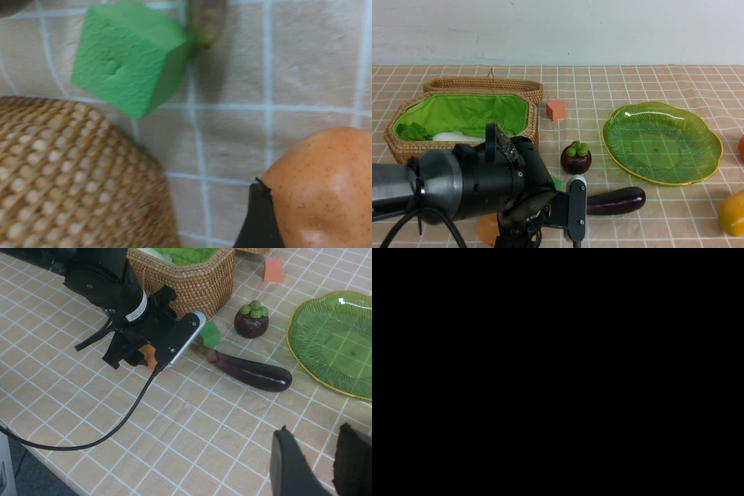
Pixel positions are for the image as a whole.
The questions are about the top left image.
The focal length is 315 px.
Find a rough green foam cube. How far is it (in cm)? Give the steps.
Position in the image: (126, 57)
Edges: (81, 32), (179, 81)
Span in the image = sqrt((179 - 81)^2 + (81 - 32)^2) = 110 px
Real span ≈ 4.5 cm
Distance = focal length * real span / span in the image = 315 * 4.5 / 110 = 12.9 cm
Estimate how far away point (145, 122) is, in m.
0.18
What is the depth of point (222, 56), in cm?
14.7
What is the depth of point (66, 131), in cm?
16.6
